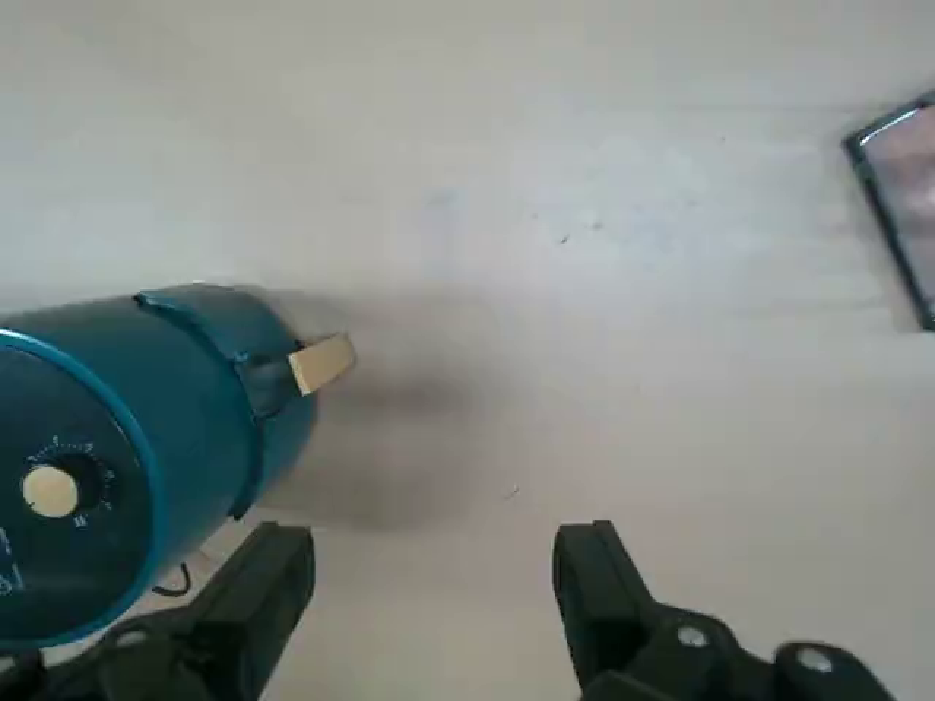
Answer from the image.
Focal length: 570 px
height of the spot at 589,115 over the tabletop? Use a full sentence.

The spot at 589,115 is 0.0 cm above the tabletop.

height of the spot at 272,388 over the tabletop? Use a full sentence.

The spot at 272,388 is 10.8 cm above the tabletop.

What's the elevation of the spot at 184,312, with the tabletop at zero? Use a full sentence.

Measured up from the tabletop, the spot at 184,312 is at 12.3 cm.

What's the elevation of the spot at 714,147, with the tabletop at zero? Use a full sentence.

Measured up from the tabletop, the spot at 714,147 is at 0.0 cm.

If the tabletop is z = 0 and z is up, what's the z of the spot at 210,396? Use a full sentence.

Measured up from the tabletop, the spot at 210,396 is at 17.2 cm.

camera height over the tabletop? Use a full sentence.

The lens's height over the tabletop is 56.9 cm.

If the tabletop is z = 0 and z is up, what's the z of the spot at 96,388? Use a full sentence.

Measured up from the tabletop, the spot at 96,388 is at 24.8 cm.

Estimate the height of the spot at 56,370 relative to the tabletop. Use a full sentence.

Measured up from the tabletop, the spot at 56,370 is at 24.7 cm.

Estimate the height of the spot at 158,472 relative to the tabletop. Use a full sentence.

Relative to the tabletop, the height of the spot at 158,472 is 24.5 cm.

